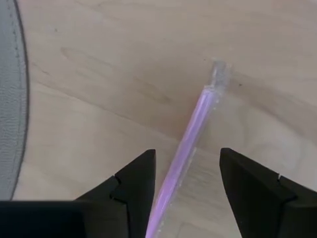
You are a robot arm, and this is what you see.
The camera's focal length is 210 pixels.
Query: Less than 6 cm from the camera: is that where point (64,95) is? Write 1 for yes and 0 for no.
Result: 0
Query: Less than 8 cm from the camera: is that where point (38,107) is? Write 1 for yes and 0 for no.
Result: 0
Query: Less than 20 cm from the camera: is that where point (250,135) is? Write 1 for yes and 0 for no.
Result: 1
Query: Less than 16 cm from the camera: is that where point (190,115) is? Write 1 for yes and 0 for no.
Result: 1
